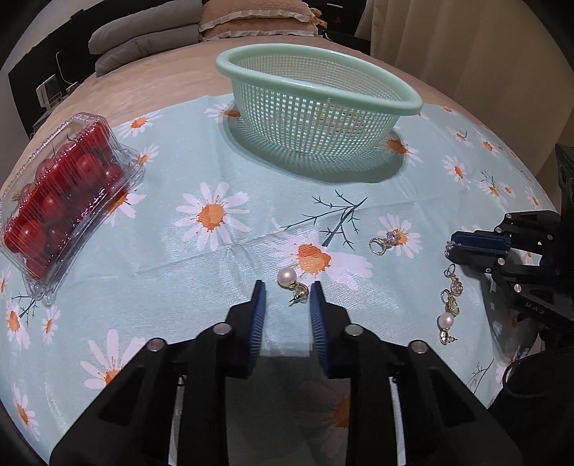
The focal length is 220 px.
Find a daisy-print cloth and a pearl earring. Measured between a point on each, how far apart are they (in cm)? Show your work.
Daisy-print cloth: at (224, 209), depth ≈ 15.1 cm
Pearl earring: at (286, 275), depth ≈ 12.7 cm
Difference across the image ≈ 6.0 cm
Depth difference = 15.1 − 12.7 = 2.4 cm
Distance = √(difference across the image² + depth difference²) = √(6.0² + 2.4²) = 6.5 cm
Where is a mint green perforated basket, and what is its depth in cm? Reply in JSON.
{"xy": [321, 102], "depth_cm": 12.0}
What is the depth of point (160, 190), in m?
0.16
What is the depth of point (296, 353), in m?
0.10
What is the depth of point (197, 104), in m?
0.23
